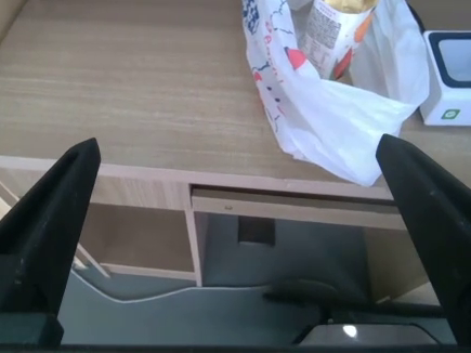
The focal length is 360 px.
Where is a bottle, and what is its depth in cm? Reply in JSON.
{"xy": [347, 0], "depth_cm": 37.9}
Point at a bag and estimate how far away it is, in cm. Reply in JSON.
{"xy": [331, 118], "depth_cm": 34.4}
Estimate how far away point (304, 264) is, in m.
1.048
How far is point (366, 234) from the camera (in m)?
1.076
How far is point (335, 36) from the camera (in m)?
0.408
